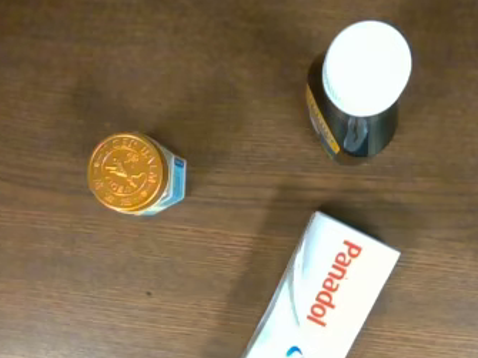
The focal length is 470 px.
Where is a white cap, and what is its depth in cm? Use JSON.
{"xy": [368, 54], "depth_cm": 16.2}
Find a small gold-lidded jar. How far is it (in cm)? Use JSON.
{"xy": [137, 174], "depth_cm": 22.7}
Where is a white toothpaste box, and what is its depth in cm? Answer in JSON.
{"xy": [340, 266], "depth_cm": 24.7}
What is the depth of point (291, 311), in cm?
24.9
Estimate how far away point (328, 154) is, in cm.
26.3
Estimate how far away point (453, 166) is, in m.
0.27
